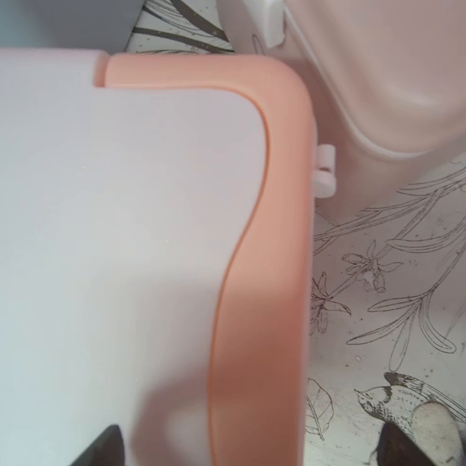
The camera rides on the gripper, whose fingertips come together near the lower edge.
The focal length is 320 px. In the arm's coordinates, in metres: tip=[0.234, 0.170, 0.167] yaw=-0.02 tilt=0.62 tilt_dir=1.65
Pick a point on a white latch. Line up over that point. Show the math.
White latch: pixel (323, 174)
Spot straight below the gripper: (252, 437)
Gap right in the image: about 0.027 m
Gap up in the image: about 0.087 m
Image right, in the arm's axes = (cos(yaw), sin(yaw)) = (cos(-0.02), sin(-0.02)) = (1.000, -0.020)
Image up, in the arm's axes = (-sin(yaw), cos(yaw)) = (0.020, 1.000)
Move = gap right * image right + gap up * image up = 0.027 * (1.000, -0.020) + 0.087 * (0.020, 1.000) = (0.029, 0.086) m
Goal = tip + move = (0.234, 0.170) + (0.029, 0.086) = (0.263, 0.256) m
Distance to move = sqrt(0.029^2 + 0.086^2) = 0.091 m
Lined up already (within 0.02 m)? 0.091 >= 0.02, so no
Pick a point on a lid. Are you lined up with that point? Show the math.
Lid: pixel (431, 54)
Spot straight below the gripper: (252, 437)
Gap right in the image: about 0.066 m
Gap up in the image: about 0.122 m
Image right, in the arm's axes = (cos(yaw), sin(yaw)) = (cos(-0.02), sin(-0.02)) = (1.000, -0.020)
Image up, in the arm's axes = (-sin(yaw), cos(yaw)) = (0.020, 1.000)
Move = gap right * image right + gap up * image up = 0.066 * (1.000, -0.020) + 0.122 * (0.020, 1.000) = (0.068, 0.121) m
Goal = tip + move = (0.234, 0.170) + (0.068, 0.121) = (0.302, 0.291) m
Distance to move = sqrt(0.068^2 + 0.121^2) = 0.139 m
Lined up (within 0.02 m)? 0.139 >= 0.02, so no
